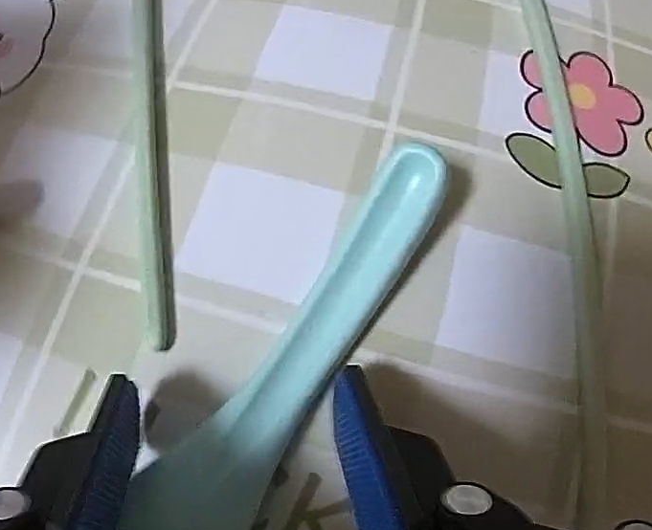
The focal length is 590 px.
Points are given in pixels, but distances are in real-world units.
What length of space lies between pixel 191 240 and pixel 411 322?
57mm

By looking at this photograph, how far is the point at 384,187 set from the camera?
0.145m

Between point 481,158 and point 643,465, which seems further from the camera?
point 481,158

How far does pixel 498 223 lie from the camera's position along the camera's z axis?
0.147m

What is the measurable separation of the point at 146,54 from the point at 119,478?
12.8 centimetres

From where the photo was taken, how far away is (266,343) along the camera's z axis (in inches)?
5.32

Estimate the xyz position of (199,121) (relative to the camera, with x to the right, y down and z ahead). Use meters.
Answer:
(-0.034, -0.040, 0.158)

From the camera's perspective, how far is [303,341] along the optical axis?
13.2 centimetres

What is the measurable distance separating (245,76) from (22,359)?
0.100 metres

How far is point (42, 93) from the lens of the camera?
164 mm

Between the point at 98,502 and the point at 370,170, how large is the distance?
4.09 inches

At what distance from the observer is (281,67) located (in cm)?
16.6

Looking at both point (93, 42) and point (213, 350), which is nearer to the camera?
point (213, 350)

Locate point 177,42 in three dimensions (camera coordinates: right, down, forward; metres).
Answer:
(-0.045, -0.069, 0.170)

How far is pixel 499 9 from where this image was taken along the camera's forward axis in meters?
0.176

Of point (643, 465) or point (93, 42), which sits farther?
point (93, 42)

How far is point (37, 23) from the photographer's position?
17.7 cm

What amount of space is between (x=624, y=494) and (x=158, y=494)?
0.108m

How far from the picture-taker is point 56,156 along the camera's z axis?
0.155 metres

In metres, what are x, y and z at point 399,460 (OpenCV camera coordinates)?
(0.013, 0.032, 0.092)

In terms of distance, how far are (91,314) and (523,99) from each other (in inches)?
5.23

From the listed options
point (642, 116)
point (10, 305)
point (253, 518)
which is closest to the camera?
point (253, 518)

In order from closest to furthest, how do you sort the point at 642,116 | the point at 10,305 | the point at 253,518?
1. the point at 253,518
2. the point at 10,305
3. the point at 642,116
